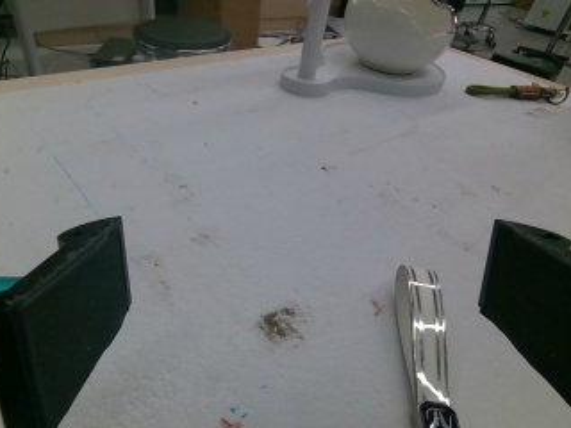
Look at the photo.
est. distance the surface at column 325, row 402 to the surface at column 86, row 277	0.130 metres.
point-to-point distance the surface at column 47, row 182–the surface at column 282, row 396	0.208 metres.
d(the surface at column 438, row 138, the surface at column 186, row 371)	0.339 metres.
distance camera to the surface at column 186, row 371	0.168 metres.
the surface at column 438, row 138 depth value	0.400 metres.
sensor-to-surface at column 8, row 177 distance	0.252 metres.
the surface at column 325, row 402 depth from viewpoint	0.168 metres.
